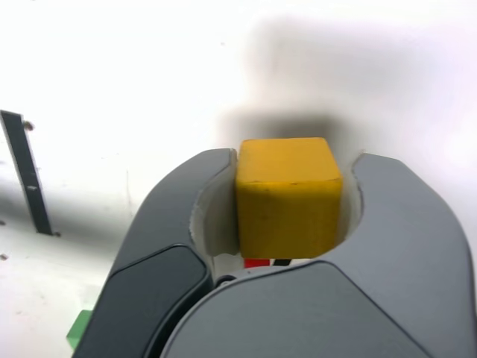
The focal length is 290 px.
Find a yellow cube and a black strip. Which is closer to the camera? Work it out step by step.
Yellow cube: pixel (284, 208), depth ≈ 10.7 cm
Black strip: pixel (12, 123), depth ≈ 25.1 cm
Depths: 10.7 < 25.1
Closer: yellow cube
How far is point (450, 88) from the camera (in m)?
0.199
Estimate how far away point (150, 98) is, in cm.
22.6
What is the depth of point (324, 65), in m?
0.199
